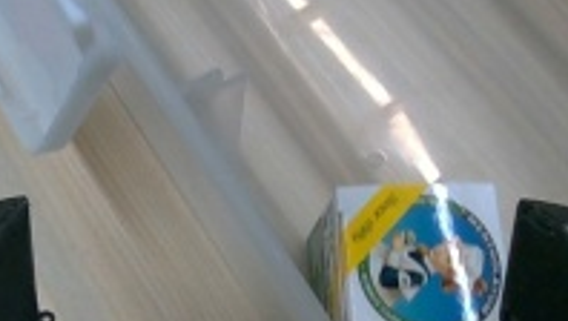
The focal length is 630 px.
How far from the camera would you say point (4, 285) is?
0.080m

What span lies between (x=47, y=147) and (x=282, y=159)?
96mm

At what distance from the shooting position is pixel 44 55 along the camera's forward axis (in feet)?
0.566

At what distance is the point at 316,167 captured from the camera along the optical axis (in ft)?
0.807

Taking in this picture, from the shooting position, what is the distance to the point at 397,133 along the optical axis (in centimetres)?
25.5

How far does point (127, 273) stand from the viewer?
22.4 cm

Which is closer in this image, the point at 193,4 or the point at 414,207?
the point at 414,207

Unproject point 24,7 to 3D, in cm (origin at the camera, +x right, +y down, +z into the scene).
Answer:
(-7.7, -4.6, 18.0)

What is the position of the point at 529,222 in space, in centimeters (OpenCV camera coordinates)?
(3.5, 0.9, 9.4)

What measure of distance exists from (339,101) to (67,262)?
0.124 metres

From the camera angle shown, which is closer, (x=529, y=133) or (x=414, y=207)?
(x=414, y=207)

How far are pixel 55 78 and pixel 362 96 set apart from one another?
0.131 m

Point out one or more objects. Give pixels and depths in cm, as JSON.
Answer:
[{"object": "little picture cube", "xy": [411, 267], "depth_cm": 16.7}]

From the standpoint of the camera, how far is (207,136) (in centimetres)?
24.4

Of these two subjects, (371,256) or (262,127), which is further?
(262,127)

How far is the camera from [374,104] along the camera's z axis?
258mm

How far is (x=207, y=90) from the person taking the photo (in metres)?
0.253

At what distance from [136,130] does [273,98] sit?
2.23 inches
